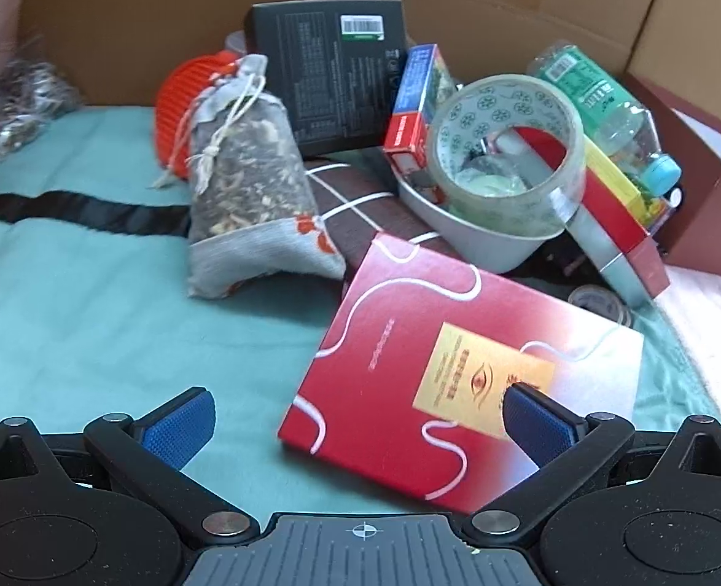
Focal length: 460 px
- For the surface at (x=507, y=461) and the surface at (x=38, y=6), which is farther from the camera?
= surface at (x=38, y=6)
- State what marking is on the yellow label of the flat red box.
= An eye-like symbol with printed characters
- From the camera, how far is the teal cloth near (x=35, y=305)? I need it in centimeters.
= 19.6
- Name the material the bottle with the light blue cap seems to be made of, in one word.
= Plastic
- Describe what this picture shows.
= A robot gripper faces a cloth-covered surface holding a flat red box, a drawstring pouch, a roll of tape, a plastic bottle and other boxes.
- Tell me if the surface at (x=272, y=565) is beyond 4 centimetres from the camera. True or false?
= True
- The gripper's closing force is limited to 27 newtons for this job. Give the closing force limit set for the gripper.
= 27 newtons
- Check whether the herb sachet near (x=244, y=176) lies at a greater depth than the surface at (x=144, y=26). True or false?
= False
